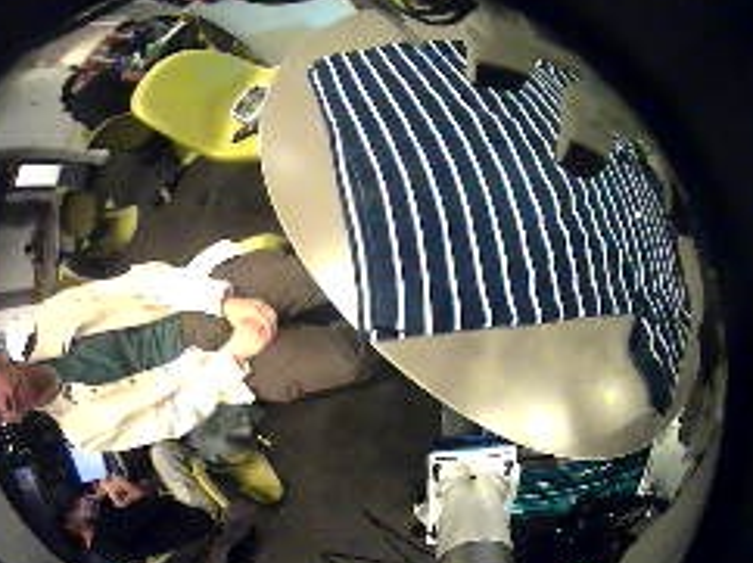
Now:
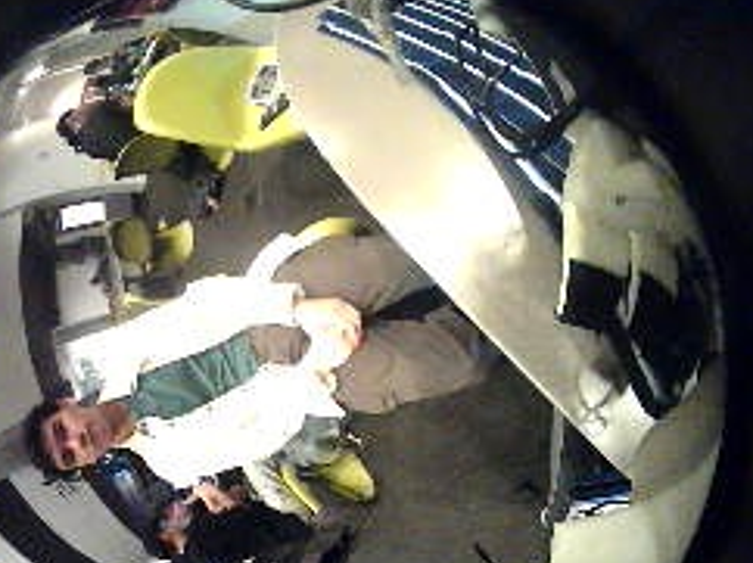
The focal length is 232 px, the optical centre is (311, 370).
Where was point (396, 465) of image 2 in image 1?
[302, 467]
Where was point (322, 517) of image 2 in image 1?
[229, 514]
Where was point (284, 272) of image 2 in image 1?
[220, 271]
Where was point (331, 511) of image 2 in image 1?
[238, 507]
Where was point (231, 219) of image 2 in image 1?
[181, 214]
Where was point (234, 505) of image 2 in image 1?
[142, 495]
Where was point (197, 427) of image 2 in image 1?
[117, 398]
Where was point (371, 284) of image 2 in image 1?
[290, 292]
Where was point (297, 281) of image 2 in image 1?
[229, 280]
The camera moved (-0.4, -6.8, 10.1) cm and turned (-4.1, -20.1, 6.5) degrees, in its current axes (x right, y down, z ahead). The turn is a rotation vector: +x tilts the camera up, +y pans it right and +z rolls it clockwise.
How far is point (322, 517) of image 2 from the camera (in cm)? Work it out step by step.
Same point in image 1: (229, 514)
Lens distortion: too large to triangulate
Depth ~ 101.9 cm
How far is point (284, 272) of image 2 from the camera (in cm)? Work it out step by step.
Same point in image 1: (220, 271)
Lens distortion: too large to triangulate
Depth ~ 49.6 cm
